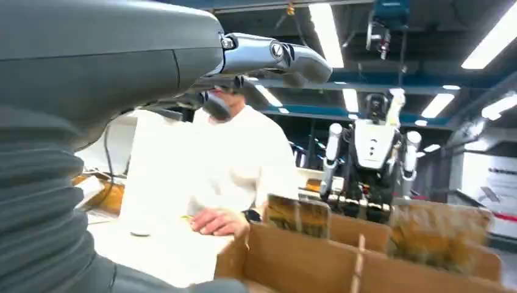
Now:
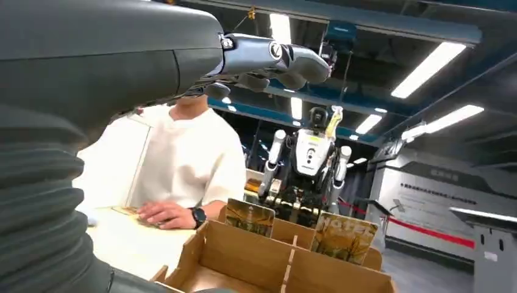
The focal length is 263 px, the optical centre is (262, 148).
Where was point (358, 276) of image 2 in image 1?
[467, 292]
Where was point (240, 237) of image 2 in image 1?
[289, 241]
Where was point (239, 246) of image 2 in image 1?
[289, 253]
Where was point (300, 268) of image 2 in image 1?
[373, 279]
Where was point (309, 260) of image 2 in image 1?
[385, 269]
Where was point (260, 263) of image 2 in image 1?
[318, 274]
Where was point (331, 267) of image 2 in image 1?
[420, 278]
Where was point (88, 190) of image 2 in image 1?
[144, 200]
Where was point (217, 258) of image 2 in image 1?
[263, 268]
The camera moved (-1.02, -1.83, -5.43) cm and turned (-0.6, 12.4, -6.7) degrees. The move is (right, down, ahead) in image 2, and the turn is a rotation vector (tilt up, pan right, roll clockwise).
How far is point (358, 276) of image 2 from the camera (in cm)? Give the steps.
Same point in image 1: (467, 292)
Lens distortion: small
Corrected for the turn = (467, 292) rotated by (0.6, -12.4, 6.7) degrees = (372, 288)
Disparity in x = 372 - 358 = 14 px
Pixels from centre = 372 - 262 = 110 px
Depth = (focal length * move right - pixels from centre * move ahead) / disparity = (263 * (-1.02) - 110 * (-5.43)) / 14 = (-268.26 - (-597.3)) / 14 = 329.04 / 14 = 23.5 cm
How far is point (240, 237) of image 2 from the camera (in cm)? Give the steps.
Same point in image 1: (289, 241)
Lens distortion: small
Corrected for the turn = (289, 241) rotated by (0.6, -12.4, 6.7) degrees = (221, 238)
Disparity in x = 221 - 240 = -19 px
Pixels from centre = 221 - 262 = -41 px
Depth = (focal length * move right - pixels from centre * move ahead) / disparity = (263 * (-1.02) - (-41) * (-5.43)) / (-19) = (-268.26 - 222.63) / (-19) = -490.89 / (-19) = 25.8 cm
